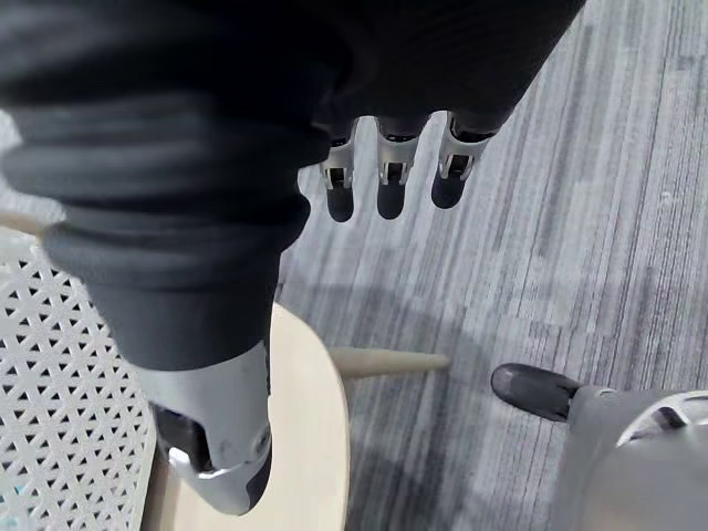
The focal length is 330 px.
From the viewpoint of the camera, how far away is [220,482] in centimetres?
6.7

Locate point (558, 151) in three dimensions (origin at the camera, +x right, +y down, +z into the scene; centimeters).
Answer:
(37.1, -22.0, 58.5)

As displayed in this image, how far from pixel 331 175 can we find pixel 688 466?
0.218 metres

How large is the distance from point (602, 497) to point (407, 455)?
0.442 m

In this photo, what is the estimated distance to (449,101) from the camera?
0.070m

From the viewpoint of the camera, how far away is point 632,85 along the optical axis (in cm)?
55.3

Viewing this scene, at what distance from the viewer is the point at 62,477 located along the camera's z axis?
20.2 centimetres

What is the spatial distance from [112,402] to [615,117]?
30.60 inches

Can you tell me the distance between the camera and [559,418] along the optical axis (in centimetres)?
48.6

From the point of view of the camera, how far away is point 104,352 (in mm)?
226

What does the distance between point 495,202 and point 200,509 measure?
61.3cm

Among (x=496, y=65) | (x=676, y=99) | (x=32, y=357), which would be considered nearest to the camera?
(x=496, y=65)

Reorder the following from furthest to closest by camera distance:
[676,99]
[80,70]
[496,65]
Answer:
[676,99] → [496,65] → [80,70]

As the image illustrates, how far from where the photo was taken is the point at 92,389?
0.219 metres

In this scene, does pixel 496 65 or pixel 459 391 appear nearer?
pixel 496 65

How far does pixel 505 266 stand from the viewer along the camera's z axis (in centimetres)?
58.5

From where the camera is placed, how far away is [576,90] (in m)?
0.591

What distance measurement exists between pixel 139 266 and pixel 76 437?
0.797 feet

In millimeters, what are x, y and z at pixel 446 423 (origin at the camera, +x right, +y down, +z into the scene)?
(171, 247, 568)

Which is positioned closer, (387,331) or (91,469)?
(91,469)

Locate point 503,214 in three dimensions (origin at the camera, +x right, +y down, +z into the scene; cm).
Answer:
(28.5, -11.4, 60.4)

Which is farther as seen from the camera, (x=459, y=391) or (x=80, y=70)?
(x=459, y=391)
